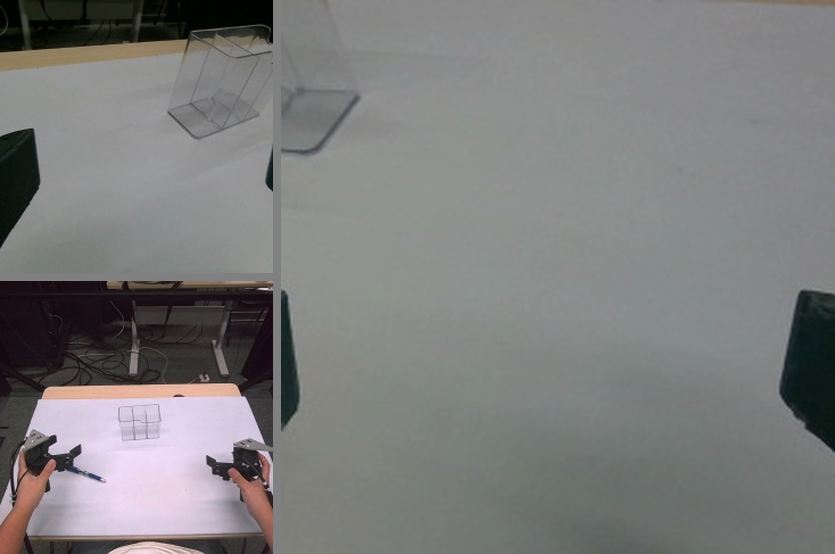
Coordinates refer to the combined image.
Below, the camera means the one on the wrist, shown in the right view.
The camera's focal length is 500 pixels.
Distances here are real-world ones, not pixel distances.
Please give distance of the spot at pixel (828, 179) from the spot at pixel (723, 72).
Answer: Roughly 0.09 m.
How far apart are the spot at pixel (451, 250) and the spot at pixel (333, 414) in real space, point to point?
Answer: Roughly 0.08 m.
Say the depth of the spot at pixel (827, 506).
Answer: Roughly 0.14 m.
I want to know how far the spot at pixel (827, 506) is from the spot at pixel (575, 298).
Answer: Roughly 0.10 m.
For this photo, is the spot at pixel (723, 72) or the spot at pixel (828, 179) closer to the camera?
Answer: The spot at pixel (828, 179).
Tell me how far into the scene the spot at pixel (575, 298) sits, measured from the camera.
Answer: Roughly 0.19 m.
